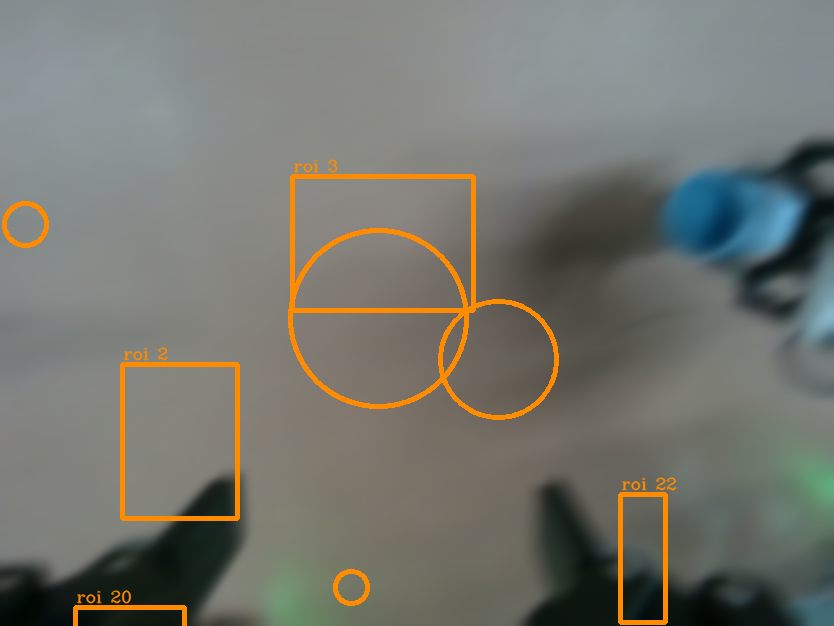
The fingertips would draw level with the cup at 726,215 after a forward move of 275 mm.
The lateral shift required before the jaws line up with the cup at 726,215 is 270 mm right.
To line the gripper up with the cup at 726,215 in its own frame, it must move 126 mm up.
